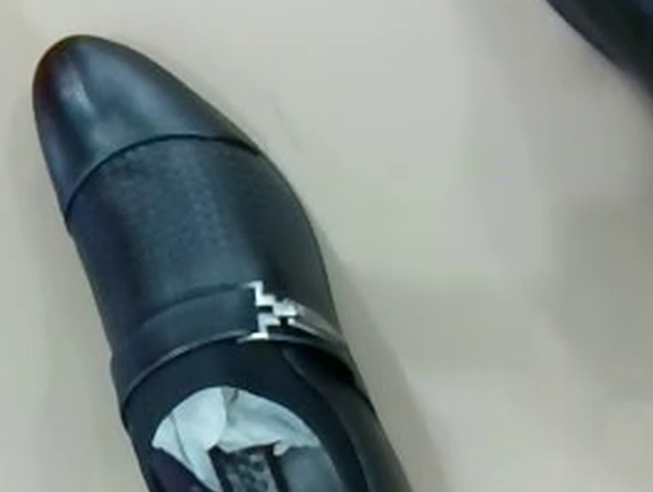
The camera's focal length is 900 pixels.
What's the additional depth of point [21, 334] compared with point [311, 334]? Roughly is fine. around 9 cm
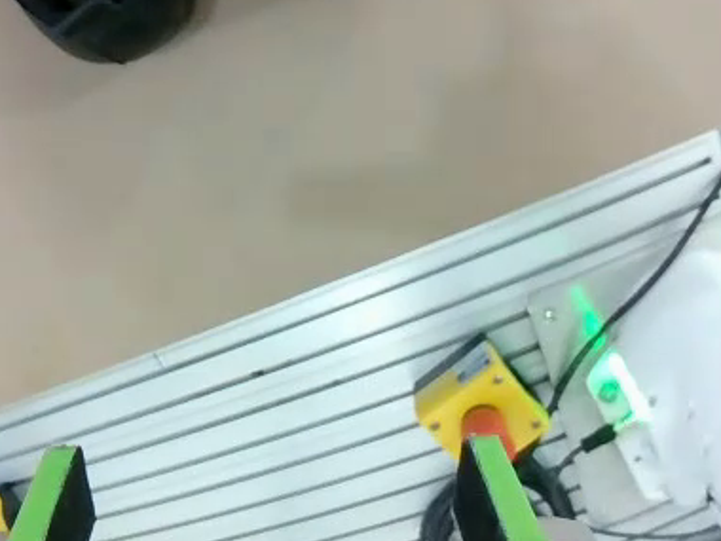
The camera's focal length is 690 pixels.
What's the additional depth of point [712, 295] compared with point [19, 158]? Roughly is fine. around 12 cm
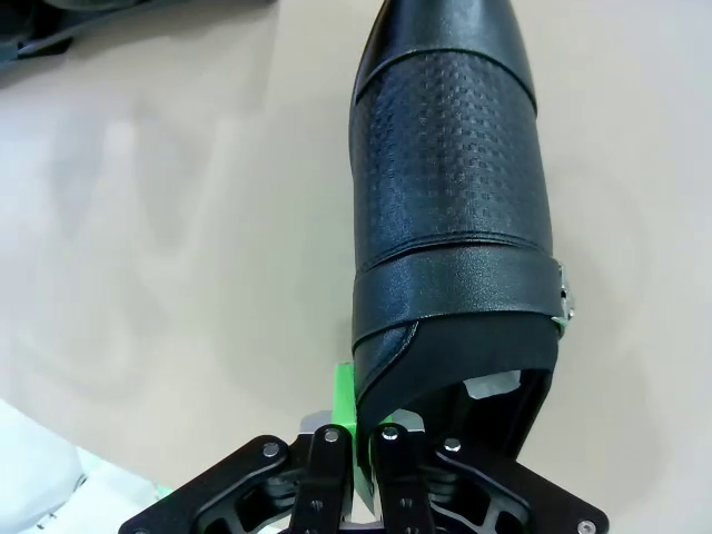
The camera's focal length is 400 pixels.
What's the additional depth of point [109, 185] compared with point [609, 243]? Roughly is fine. around 6 cm
